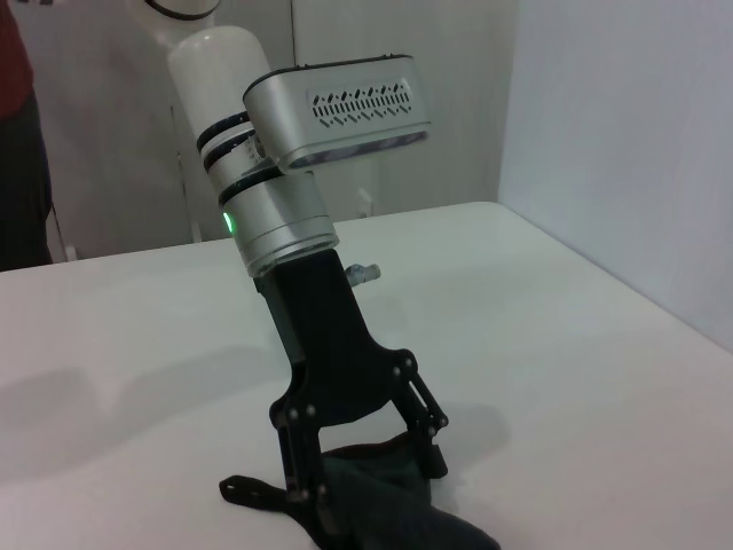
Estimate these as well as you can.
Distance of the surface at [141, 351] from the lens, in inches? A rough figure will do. 22 in from the camera.
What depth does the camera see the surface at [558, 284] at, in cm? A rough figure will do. Roughly 67 cm.
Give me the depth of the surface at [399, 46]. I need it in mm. The surface at [399, 46] sits about 1383 mm away.
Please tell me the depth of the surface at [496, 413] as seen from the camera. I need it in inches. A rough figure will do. It's 20 in away.
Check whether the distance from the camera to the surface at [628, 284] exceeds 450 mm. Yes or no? yes
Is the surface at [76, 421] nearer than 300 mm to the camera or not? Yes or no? no
